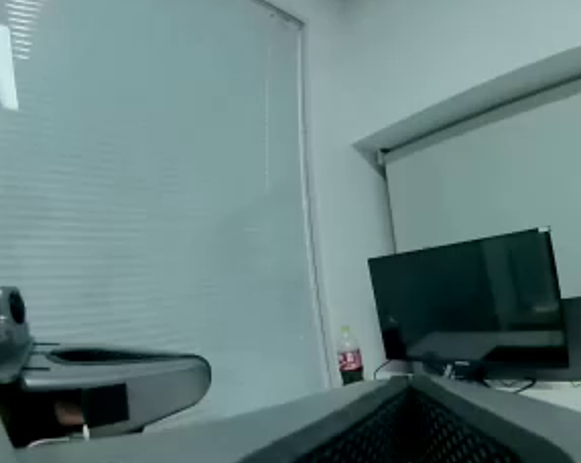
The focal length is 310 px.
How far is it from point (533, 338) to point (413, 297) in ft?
1.279

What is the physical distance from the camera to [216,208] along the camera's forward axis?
1.073 metres

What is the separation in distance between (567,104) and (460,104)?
1.355 ft

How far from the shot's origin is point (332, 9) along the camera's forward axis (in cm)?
159.4

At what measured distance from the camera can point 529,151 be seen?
0.853 m

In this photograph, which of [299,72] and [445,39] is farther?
[299,72]

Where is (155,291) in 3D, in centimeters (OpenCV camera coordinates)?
(-39.6, 16.8, 92.5)

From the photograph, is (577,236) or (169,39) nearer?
(577,236)

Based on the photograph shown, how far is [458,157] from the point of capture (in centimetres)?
110.8

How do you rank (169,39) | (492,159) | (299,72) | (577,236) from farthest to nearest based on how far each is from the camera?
(299,72), (169,39), (492,159), (577,236)

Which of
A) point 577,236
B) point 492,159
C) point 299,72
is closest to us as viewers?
point 577,236

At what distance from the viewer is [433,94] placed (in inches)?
41.70

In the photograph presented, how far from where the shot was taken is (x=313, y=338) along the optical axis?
114.1 cm

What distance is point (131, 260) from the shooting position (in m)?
0.911

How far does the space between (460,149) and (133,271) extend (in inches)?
48.37

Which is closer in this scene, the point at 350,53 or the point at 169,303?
the point at 169,303

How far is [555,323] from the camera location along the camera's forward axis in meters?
0.526

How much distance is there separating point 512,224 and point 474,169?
27.9 cm

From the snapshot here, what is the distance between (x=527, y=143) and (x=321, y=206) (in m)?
0.839

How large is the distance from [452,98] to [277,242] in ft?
2.795

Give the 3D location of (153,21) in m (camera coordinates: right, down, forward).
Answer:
(-0.556, -0.747, 1.058)

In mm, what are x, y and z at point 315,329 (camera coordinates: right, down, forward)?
(83, 370, 1154)

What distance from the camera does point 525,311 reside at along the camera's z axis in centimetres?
59.3
